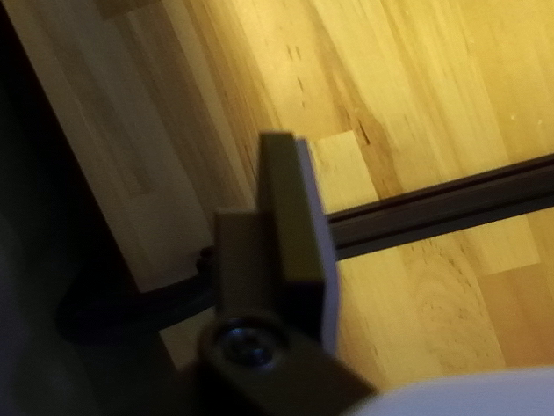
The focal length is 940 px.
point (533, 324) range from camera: 21.0 in.
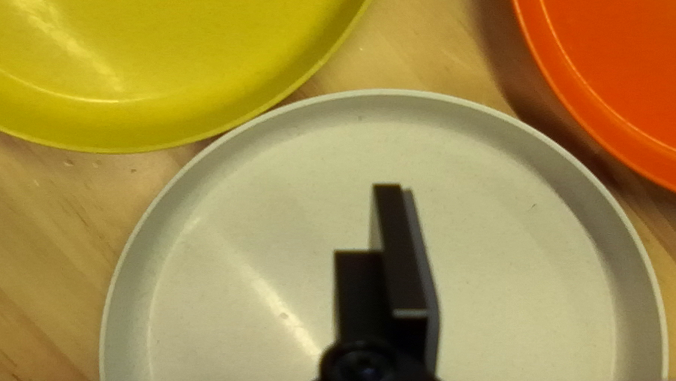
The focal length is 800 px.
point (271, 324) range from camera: 14.6 in.
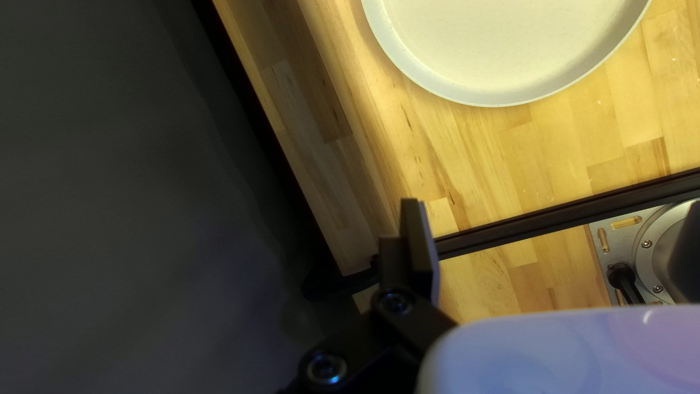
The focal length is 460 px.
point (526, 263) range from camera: 19.4 in.
